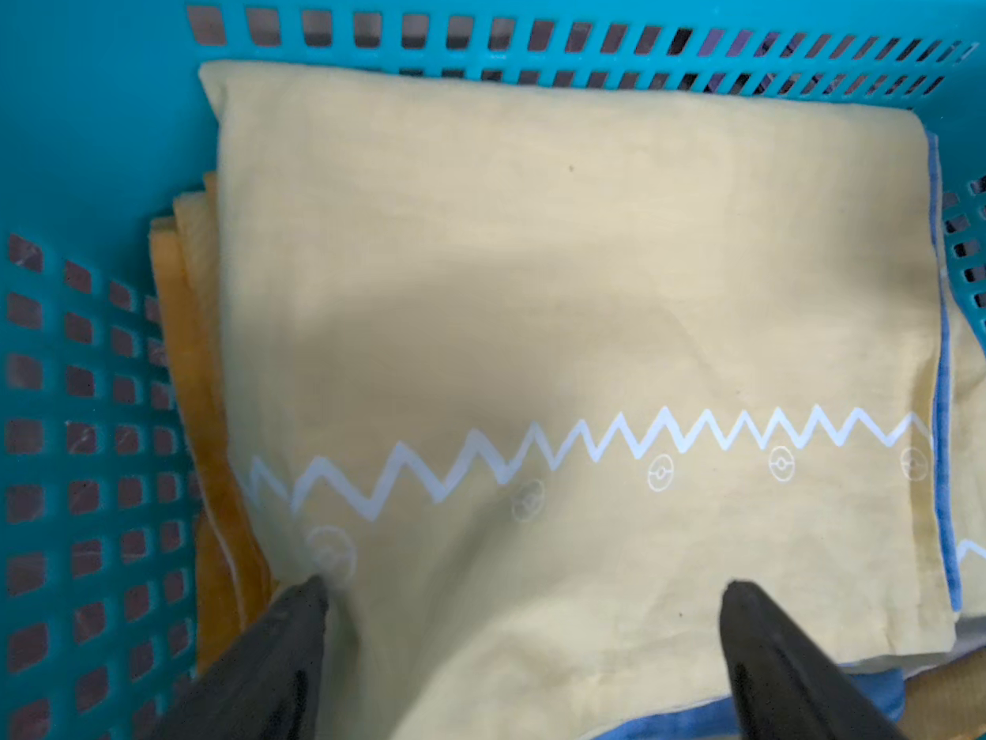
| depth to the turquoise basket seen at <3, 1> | 9.2 centimeters. |
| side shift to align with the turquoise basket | Left 9.0 centimeters. |
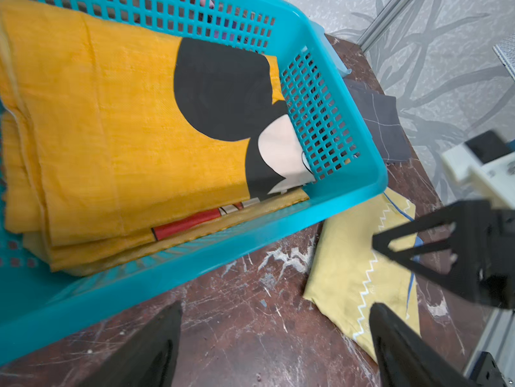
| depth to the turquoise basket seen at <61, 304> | 9.1 centimeters. |
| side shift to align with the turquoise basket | Left 9.0 centimeters. |
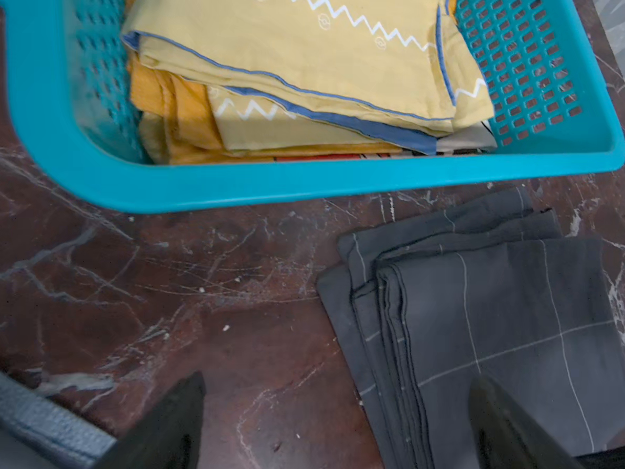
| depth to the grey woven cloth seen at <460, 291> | 26.4 centimeters. |
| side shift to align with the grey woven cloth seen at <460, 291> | Right 9.5 centimeters. |
